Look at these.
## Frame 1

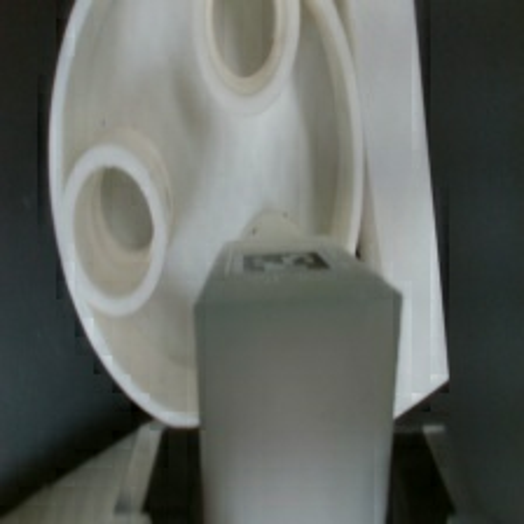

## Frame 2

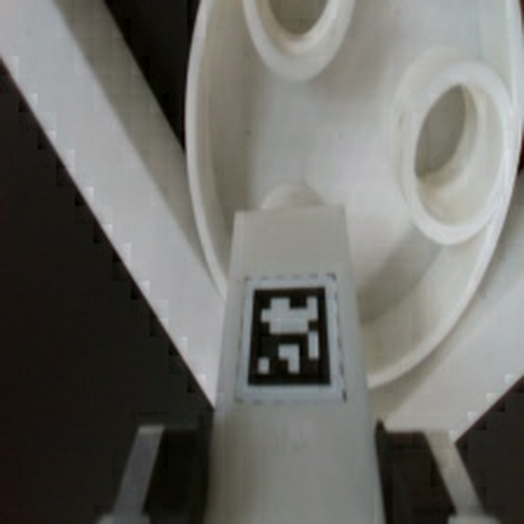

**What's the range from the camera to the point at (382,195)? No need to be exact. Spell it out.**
six inches

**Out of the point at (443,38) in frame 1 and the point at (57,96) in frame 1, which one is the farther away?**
the point at (443,38) in frame 1

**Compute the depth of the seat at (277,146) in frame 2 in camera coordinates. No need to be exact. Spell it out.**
five inches

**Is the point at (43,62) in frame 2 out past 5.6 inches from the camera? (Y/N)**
N

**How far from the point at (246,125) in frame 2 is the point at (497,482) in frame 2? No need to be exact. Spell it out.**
six inches

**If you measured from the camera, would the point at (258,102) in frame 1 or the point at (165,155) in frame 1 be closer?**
the point at (258,102) in frame 1

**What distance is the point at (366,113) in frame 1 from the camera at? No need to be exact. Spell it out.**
five inches

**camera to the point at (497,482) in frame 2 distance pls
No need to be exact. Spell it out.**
seven inches

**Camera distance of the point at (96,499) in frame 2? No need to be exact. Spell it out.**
eight inches

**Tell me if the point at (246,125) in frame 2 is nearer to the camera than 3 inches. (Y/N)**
N

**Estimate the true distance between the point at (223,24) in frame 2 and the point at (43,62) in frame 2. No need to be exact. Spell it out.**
two inches

